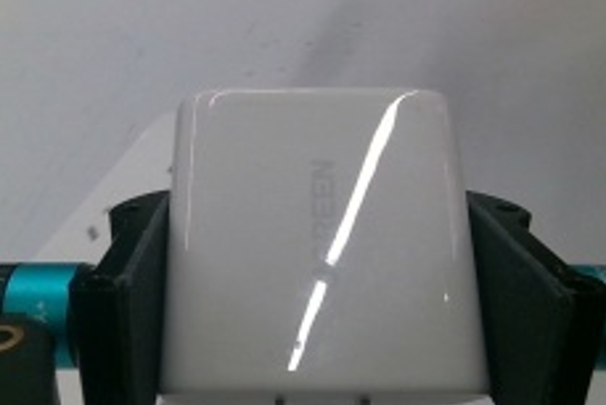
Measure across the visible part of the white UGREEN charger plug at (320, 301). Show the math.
Real size ~ 5.1 cm
Edge pixels: (168, 301), (477, 301)
Size in the image = 477 - 168 = 309 px
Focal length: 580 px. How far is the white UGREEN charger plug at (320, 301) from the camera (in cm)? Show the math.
Distance from the camera = focal length * real size / size in the image = 580 * 5.1 / 309 = 9.6 cm
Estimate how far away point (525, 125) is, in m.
0.27
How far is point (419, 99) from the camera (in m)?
0.12
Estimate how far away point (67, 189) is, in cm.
30.3
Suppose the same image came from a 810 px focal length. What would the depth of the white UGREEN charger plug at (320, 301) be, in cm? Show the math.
Distance from the camera = focal length * real size / size in the image = 810 * 5.1 / 309 = 13.4 cm
